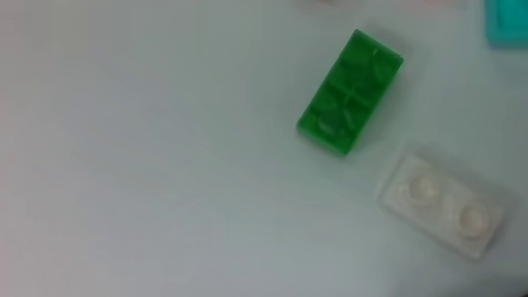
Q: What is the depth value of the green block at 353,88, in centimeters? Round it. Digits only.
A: 21
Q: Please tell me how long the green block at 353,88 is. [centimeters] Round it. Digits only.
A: 3
